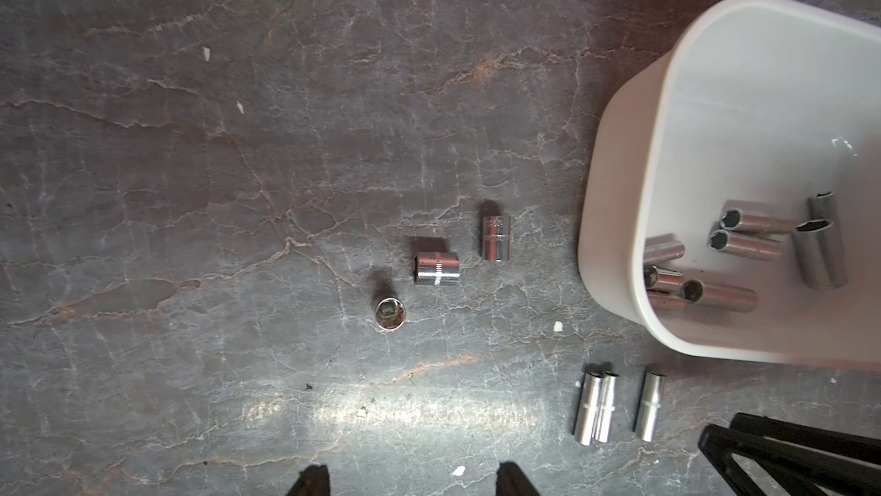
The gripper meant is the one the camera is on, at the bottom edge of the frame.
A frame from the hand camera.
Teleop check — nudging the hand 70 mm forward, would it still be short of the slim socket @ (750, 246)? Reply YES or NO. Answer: YES.
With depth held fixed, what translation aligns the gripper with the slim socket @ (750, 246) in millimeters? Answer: 239 mm right; 4 mm up.
